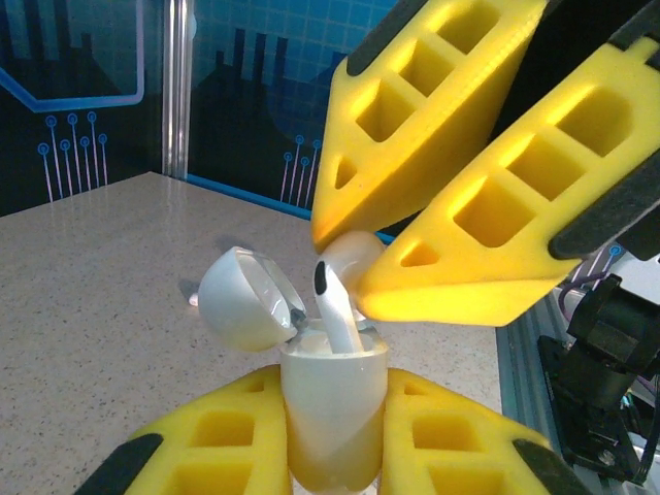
does the white charging case @ (330, 413) sit further than 3.7 cm away from the lens
A) Yes B) No
=> A
From where the camera stands, is pixel (642, 118) or pixel (290, 191) closer?
A) pixel (290, 191) B) pixel (642, 118)
=> B
So how much further back is pixel (127, 431) than pixel (468, 64), then?
A) 24.3 cm B) 12.6 cm C) 6.6 cm
=> A
what is distance between the white charging case @ (330, 413) and the white earbud @ (338, 309)
A) 1.8 cm B) 0.8 cm
=> A
Please tell me the depth of pixel (375, 391) as seen from the camera.
A) 11.6 cm B) 7.1 cm C) 19.0 cm
=> B
How far away from the viewer does the white earbud @ (338, 309) sit?
A) 7.5 cm B) 3.6 cm
=> A
what depth is pixel (244, 19) at
A) 152.5 cm B) 680.9 cm C) 322.2 cm D) 72.1 cm
=> D
I want to know how far pixel (292, 442) is from the camera.
A) 7.1 cm B) 10.0 cm
=> A
